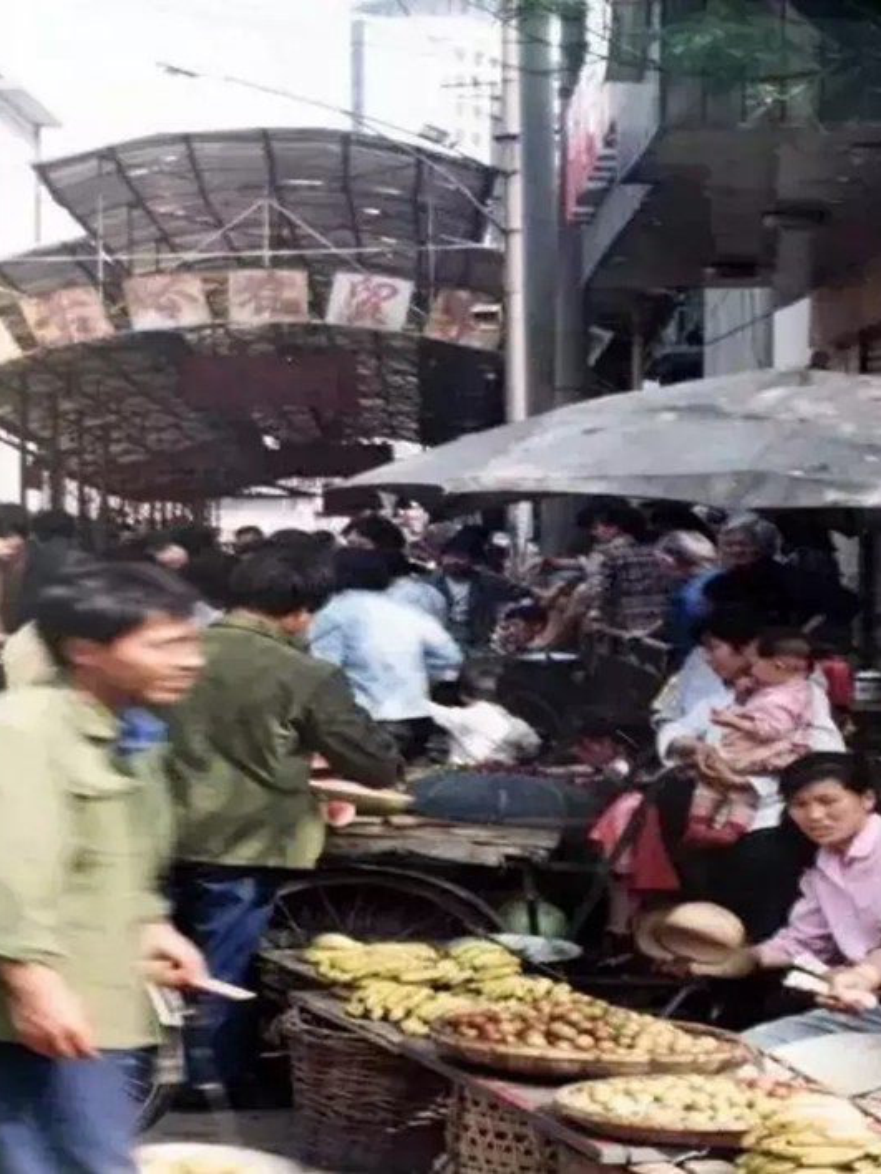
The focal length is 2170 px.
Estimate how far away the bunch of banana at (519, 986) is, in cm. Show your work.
Edge pixels: (477, 989), (570, 986)
Real span ~ 23.8 cm
Apparent span = sqrt((570 - 477)**2 + (989 - 986)**2) = 93 px
Depth = focal length * real span / apparent span = 2170 * 23.8 / 93 = 555.3 cm
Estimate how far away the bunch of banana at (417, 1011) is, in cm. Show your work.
Edge pixels: (352, 989), (464, 1006)
Real span ~ 28.7 cm
Apparent span = sqrt((464 - 352)**2 + (1006 - 989)**2) = 113 px
Depth = focal length * real span / apparent span = 2170 * 28.7 / 113 = 551.1 cm
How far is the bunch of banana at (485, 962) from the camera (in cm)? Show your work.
Edge pixels: (450, 959), (521, 960)
Real span ~ 19.0 cm
Apparent span = sqrt((521 - 450)**2 + (960 - 959)**2) = 71 px
Depth = focal length * real span / apparent span = 2170 * 19.0 / 71 = 580.7 cm
